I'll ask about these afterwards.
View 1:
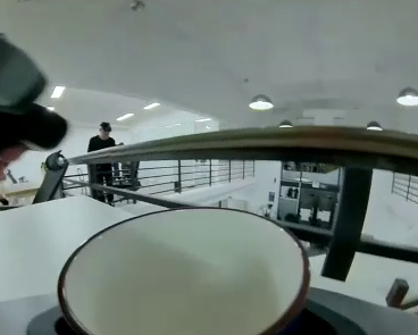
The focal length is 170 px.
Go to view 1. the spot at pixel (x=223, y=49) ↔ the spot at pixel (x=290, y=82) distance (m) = 2.4
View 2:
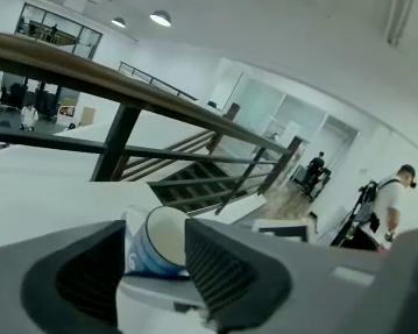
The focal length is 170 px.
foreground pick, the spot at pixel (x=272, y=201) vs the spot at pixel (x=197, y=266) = spot at pixel (x=197, y=266)
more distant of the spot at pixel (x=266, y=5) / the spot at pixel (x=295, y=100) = spot at pixel (x=295, y=100)
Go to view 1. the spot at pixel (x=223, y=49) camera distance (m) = 3.5
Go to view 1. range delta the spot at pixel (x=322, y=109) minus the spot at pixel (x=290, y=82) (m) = 0.8
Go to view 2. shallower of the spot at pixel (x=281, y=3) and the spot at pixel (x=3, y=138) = spot at pixel (x=3, y=138)
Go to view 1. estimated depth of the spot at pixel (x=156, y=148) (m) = 0.6
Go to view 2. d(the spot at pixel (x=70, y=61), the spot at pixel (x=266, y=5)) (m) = 4.4
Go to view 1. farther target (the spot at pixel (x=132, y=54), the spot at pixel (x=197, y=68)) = spot at pixel (x=197, y=68)
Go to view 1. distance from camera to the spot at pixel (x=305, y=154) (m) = 0.4
